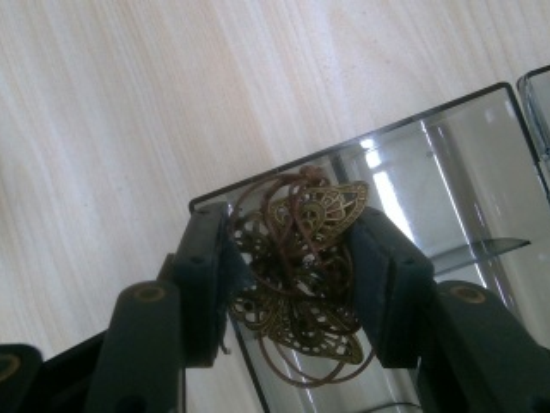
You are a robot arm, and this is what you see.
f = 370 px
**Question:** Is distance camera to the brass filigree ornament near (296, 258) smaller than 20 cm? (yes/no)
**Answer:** yes

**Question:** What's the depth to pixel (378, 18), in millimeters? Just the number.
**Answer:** 181

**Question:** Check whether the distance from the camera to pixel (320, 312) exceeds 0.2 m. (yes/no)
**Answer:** no

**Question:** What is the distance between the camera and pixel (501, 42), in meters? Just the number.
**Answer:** 0.181

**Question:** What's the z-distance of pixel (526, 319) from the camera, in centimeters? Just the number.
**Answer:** 18.5

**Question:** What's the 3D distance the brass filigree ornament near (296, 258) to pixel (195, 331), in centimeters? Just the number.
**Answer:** 3.2

